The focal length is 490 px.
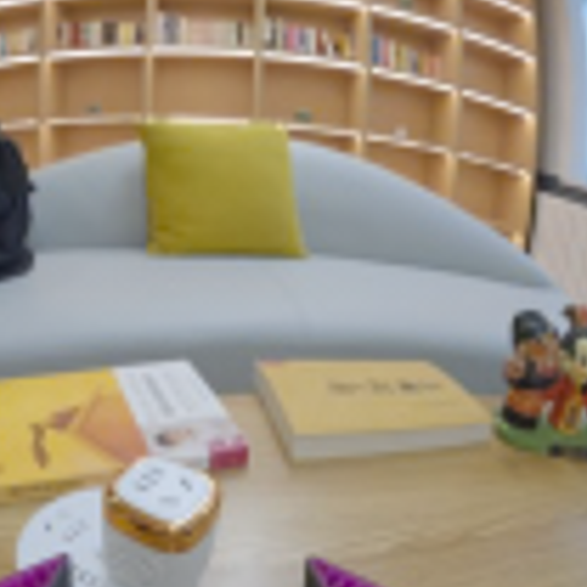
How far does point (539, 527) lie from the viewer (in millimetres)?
315

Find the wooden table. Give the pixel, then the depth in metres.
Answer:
(522, 567), 0.273 metres

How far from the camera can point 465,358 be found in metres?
0.890

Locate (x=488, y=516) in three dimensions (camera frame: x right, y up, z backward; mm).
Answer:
(155, -157, -324)

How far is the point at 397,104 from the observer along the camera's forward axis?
9.046ft

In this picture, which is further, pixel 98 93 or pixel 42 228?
pixel 98 93

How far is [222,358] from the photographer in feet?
2.549

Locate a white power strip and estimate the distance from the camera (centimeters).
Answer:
(81, 522), 22.9 centimeters

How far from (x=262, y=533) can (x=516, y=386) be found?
0.277 meters

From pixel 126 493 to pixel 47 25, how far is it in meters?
2.699

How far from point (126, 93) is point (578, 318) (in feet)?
8.581

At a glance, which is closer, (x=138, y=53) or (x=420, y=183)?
(x=138, y=53)

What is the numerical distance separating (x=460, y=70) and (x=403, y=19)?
0.426m

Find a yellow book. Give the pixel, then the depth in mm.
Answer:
(364,403), 419 mm

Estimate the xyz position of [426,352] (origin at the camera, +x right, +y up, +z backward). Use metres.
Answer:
(0.244, -0.099, -0.874)

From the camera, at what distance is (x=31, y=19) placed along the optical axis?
219.2 cm

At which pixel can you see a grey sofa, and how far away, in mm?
(126, 285), 916 mm

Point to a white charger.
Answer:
(149, 544)

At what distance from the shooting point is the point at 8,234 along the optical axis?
87.0 centimetres

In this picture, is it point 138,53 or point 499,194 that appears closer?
point 138,53

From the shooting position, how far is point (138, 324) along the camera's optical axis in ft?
2.414

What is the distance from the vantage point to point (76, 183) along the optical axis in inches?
46.40
